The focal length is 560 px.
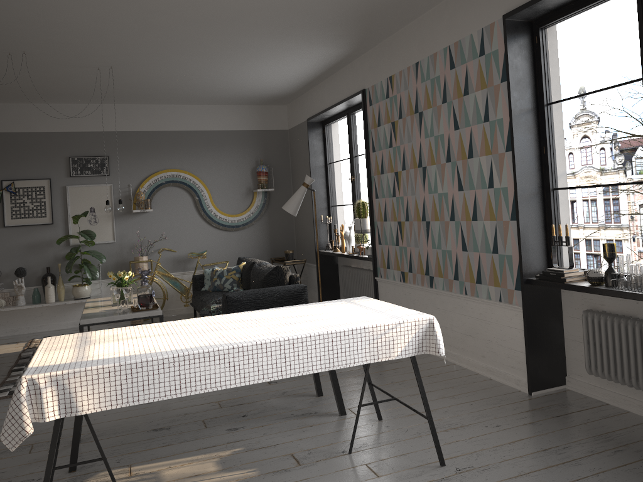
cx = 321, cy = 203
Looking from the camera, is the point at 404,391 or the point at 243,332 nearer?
the point at 243,332

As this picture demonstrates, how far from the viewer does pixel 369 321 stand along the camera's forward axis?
2.78 m

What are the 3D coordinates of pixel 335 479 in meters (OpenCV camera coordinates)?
(0.07, 1.39, 2.79)

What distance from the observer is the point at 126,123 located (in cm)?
774

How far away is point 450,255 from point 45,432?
3259 mm

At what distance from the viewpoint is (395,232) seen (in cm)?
555

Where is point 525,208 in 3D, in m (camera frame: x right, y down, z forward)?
(1.41, 0.03, 3.83)

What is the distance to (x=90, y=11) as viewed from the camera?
4.29 meters

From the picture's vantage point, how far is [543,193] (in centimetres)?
388

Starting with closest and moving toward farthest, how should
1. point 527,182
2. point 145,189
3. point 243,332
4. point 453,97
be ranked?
point 243,332, point 527,182, point 453,97, point 145,189

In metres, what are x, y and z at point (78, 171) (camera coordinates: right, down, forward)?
(-3.27, -0.42, 7.48)

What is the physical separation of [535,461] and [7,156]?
703 cm

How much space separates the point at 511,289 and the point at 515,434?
42.9 inches

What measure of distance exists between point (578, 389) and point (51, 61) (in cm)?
547

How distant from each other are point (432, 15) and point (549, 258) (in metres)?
2.24

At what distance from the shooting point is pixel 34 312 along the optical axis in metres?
7.25

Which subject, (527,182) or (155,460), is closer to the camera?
(155,460)

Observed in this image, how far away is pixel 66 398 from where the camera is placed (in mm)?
2200

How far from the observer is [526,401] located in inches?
145

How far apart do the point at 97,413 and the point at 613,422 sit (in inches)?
135

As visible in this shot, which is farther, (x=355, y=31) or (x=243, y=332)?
(x=355, y=31)

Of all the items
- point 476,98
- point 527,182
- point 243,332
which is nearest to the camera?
point 243,332

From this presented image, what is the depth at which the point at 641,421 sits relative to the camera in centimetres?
325
